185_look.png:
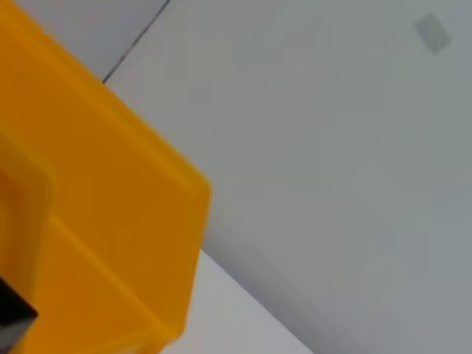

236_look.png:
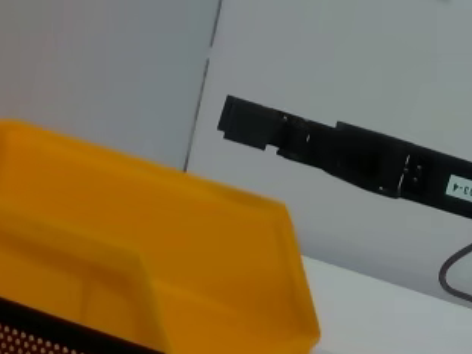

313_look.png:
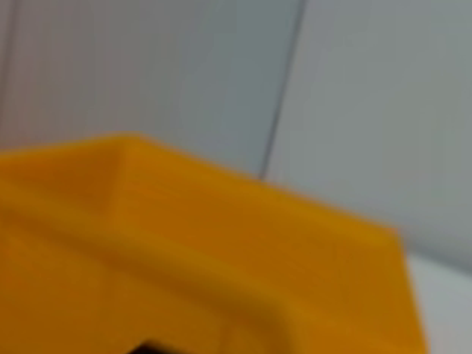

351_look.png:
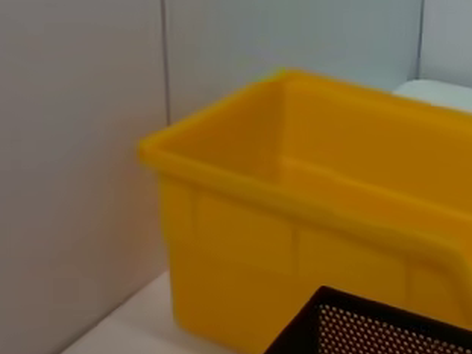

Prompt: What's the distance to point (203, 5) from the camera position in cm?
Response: 56.0

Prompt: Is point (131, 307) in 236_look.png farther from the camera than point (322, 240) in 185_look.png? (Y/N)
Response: N.

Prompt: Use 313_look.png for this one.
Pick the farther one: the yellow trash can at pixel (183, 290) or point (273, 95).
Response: point (273, 95)

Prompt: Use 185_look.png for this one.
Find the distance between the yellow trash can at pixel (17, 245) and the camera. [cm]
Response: 30.4

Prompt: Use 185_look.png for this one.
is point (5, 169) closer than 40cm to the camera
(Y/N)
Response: Y.

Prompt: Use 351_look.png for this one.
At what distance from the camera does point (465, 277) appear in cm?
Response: 39.3

